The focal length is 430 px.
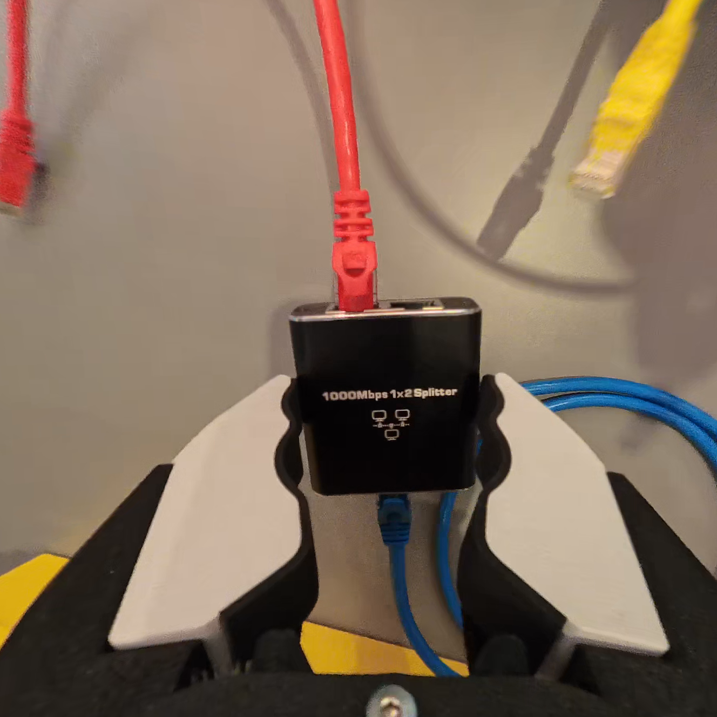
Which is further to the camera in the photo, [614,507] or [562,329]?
[562,329]

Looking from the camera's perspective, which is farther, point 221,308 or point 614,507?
point 221,308

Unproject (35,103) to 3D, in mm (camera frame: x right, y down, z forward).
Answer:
(-128, -100, 201)

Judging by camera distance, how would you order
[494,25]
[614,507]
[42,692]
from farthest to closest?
[494,25] > [614,507] > [42,692]

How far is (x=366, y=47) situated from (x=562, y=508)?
17.9 centimetres

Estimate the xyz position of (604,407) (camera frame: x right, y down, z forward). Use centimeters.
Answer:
(10.9, 2.3, 18.2)

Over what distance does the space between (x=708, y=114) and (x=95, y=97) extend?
0.775 feet

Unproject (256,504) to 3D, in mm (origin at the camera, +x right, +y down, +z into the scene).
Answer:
(-19, 28, 80)

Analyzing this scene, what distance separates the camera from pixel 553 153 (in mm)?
173

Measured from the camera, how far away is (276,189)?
0.627 ft

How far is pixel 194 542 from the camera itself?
0.073 metres

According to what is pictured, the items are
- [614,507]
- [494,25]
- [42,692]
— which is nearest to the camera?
[42,692]

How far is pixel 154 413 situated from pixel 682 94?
255 mm

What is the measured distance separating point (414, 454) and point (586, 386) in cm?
9.1

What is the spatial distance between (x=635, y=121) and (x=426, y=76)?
4.03 inches

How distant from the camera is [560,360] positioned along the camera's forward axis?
0.182m

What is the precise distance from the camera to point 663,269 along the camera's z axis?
17.1cm

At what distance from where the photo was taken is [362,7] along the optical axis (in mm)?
177

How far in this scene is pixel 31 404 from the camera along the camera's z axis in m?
0.223

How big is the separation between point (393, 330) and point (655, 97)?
77 mm

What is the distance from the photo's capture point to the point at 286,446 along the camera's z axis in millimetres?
98

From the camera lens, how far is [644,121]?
96 millimetres

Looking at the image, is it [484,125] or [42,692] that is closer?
[42,692]
